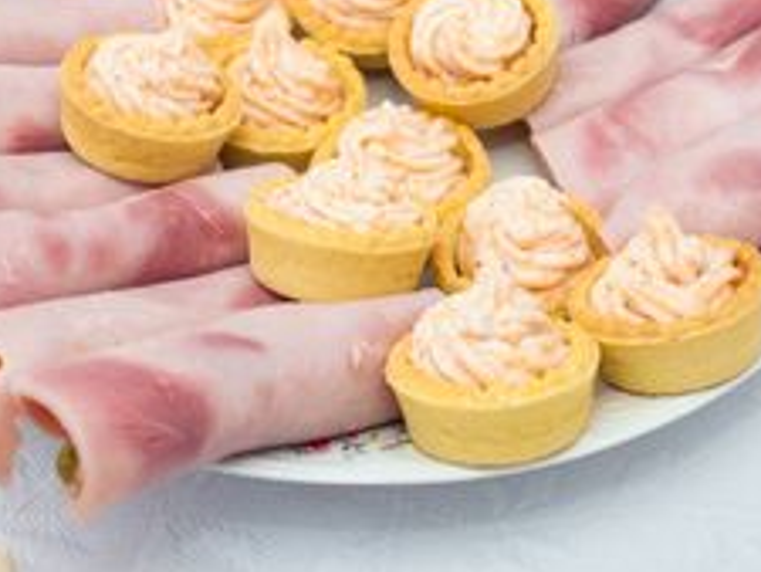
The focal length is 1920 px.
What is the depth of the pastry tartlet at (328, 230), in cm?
42.2
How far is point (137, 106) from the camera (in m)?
0.458
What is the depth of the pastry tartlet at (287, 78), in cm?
47.5
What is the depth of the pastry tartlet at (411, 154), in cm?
45.3
